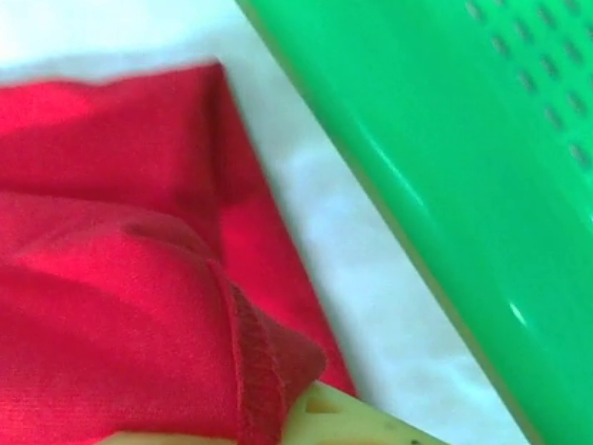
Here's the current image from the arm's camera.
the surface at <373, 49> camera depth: 148 mm
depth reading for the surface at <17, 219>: 146 mm
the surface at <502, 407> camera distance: 155 mm
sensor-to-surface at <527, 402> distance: 149 mm
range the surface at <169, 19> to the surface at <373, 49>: 64 mm
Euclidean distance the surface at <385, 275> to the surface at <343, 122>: 44 mm
